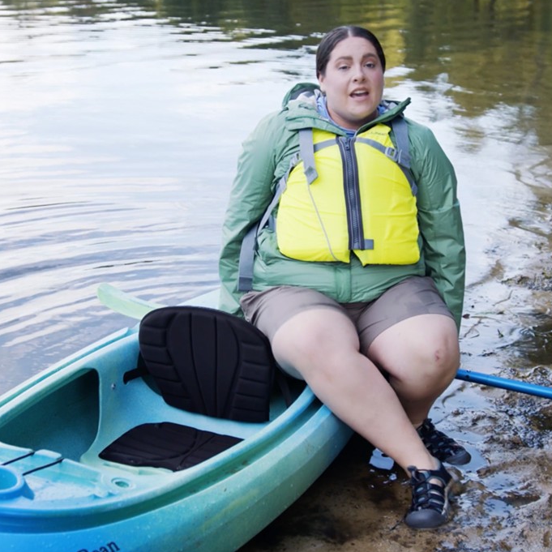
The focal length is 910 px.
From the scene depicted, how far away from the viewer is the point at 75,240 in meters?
5.24

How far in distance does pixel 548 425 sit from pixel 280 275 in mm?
1188

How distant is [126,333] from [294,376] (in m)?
0.68

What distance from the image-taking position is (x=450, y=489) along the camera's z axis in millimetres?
2930

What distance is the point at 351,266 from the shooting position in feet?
9.52

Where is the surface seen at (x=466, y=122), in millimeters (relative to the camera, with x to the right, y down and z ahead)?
(1695, -1363, 8130)

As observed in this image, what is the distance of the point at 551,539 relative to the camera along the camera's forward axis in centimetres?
266

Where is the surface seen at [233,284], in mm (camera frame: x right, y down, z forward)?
(-144, 27, 3052)

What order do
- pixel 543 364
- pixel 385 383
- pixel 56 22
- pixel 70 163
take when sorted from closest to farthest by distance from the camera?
1. pixel 385 383
2. pixel 543 364
3. pixel 70 163
4. pixel 56 22

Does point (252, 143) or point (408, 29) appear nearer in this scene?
point (252, 143)

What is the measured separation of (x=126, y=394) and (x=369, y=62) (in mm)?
1333

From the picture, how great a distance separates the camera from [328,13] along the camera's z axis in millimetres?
15443

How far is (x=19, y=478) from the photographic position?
2201mm

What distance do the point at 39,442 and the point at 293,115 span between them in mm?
1291

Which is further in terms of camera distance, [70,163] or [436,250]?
[70,163]

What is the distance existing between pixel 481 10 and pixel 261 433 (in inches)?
610

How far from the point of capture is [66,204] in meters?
5.77

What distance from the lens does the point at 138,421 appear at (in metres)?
3.01

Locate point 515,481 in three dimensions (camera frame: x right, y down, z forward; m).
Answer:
(0.77, 0.67, 2.96)

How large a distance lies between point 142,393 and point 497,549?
4.02 feet

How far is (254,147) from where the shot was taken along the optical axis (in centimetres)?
294

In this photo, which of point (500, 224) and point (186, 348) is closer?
point (186, 348)

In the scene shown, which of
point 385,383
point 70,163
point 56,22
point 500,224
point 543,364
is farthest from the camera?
point 56,22
